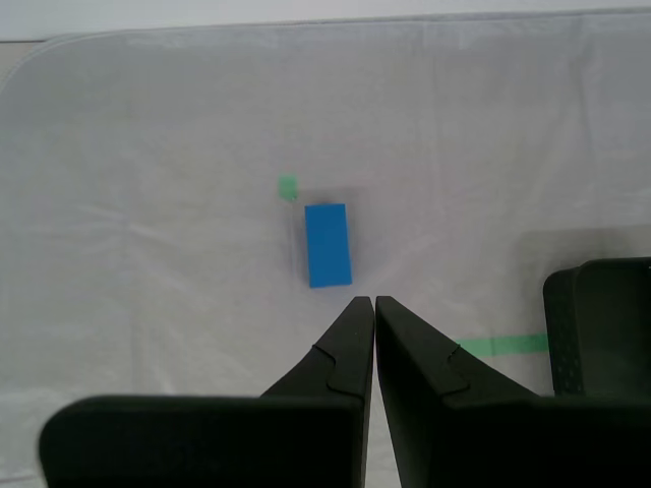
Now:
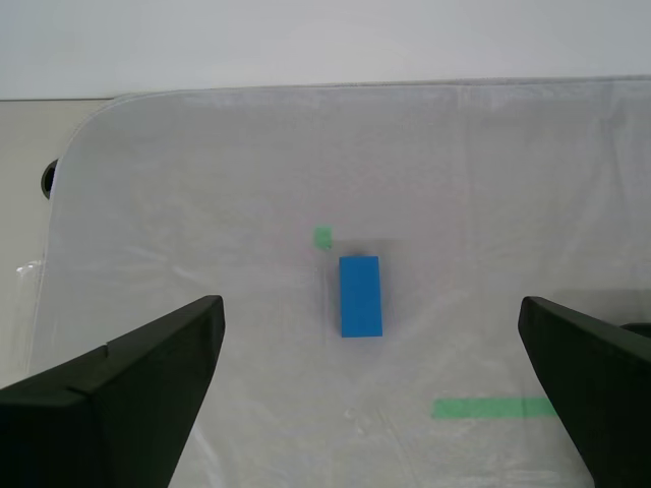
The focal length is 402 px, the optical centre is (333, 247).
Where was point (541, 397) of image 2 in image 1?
[509, 336]
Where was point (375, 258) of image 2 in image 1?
[342, 206]
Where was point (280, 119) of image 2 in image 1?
[236, 62]
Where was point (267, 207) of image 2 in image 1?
[226, 158]
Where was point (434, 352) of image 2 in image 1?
[404, 298]
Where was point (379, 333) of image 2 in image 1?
[349, 282]
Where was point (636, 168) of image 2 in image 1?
[602, 106]
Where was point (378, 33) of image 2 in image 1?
out of view
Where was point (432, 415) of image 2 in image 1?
hidden
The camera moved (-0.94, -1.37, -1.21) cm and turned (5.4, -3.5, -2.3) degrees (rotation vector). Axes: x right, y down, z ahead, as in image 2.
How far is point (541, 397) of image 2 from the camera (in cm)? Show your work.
In image 1: (509, 336)
Lens distortion: small
Without the rotation = (509, 336) rotated by (-5.4, 3.5, 2.3) degrees = (540, 388)
Disparity in y = 388 - 397 = -9 px, too small to triangulate
Depth by eye ~ 39.7 cm
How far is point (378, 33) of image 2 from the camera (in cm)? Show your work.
In image 1: out of view, so can't triangulate
Depth by eye ~ 40.3 cm
